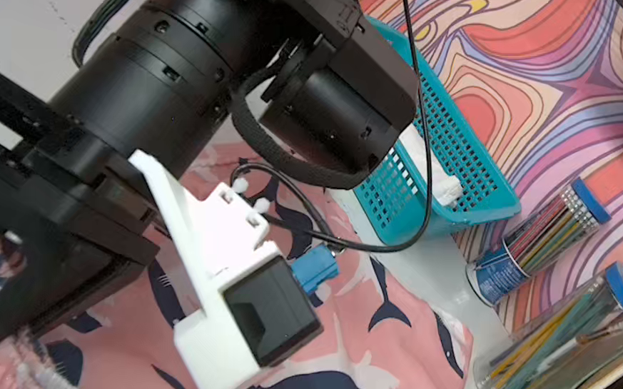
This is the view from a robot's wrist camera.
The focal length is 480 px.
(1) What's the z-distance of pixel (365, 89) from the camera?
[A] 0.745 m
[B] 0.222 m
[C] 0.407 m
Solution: B
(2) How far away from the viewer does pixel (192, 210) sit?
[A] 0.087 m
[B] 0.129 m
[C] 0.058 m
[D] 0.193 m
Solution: D
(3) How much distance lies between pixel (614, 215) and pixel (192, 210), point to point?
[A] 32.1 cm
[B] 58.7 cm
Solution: B
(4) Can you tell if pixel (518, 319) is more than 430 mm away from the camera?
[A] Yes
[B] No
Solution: A
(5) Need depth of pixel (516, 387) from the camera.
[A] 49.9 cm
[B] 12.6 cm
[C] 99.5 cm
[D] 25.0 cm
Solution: A
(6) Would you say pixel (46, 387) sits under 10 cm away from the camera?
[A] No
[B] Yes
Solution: A
